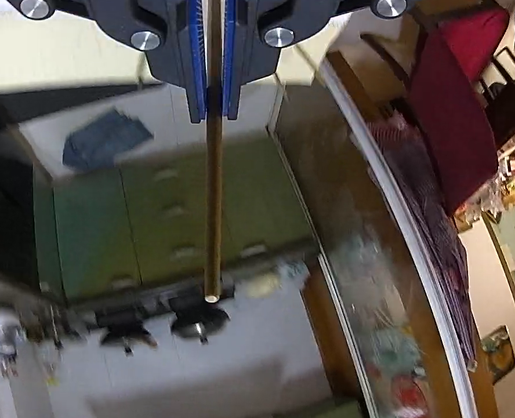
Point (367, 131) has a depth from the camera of 3.9 ft.
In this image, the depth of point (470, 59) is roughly 4.1 ft.
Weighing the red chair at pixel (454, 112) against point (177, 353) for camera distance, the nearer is the red chair at pixel (454, 112).
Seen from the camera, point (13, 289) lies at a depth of 3.4 ft.
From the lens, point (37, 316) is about 4.7 ft away.
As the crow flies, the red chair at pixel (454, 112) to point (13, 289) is 5.5 ft.
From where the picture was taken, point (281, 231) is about 6.0 ft away.
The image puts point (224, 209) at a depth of 6.0 ft.
